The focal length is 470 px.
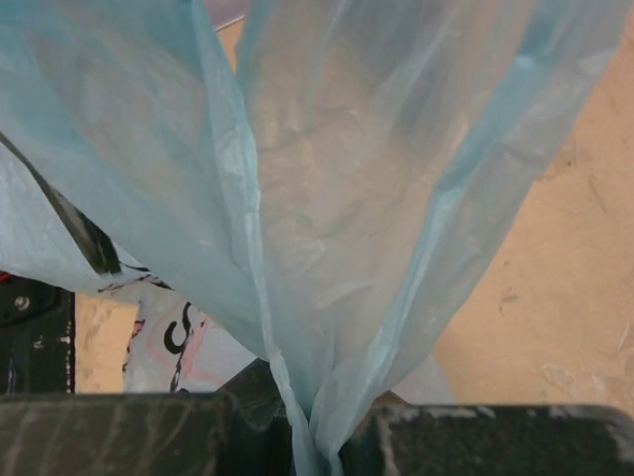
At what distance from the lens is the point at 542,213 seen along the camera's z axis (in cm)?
36.6

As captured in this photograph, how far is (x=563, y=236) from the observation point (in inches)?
13.85

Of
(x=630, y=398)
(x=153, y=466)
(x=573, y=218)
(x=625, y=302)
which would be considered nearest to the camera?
(x=153, y=466)

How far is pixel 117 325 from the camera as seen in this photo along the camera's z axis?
0.430 meters

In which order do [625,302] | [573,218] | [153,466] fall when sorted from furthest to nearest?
1. [573,218]
2. [625,302]
3. [153,466]

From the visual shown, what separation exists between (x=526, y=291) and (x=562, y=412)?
0.336 metres

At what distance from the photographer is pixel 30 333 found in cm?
45.0

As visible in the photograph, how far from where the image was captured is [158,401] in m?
0.033

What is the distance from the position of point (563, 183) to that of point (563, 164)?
0.018 meters

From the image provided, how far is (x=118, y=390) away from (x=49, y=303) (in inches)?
5.07

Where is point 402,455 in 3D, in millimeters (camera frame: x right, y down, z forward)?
(6, 15, 31)

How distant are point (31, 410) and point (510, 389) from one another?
0.328 metres

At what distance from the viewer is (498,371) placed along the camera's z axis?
0.319 meters

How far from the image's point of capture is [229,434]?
0.036 m

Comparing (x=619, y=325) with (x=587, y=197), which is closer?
(x=619, y=325)

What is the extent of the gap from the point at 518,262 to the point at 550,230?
3.7 cm

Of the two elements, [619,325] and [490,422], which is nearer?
[490,422]

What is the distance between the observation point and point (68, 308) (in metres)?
0.453

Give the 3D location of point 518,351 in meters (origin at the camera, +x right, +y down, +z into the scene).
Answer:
(0.140, 0.079, 0.321)

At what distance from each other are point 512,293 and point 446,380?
8.2cm

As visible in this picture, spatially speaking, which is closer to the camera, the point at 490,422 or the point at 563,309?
the point at 490,422

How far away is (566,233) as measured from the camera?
1.156 feet

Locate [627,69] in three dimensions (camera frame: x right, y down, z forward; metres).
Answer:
(0.271, -0.147, 0.408)
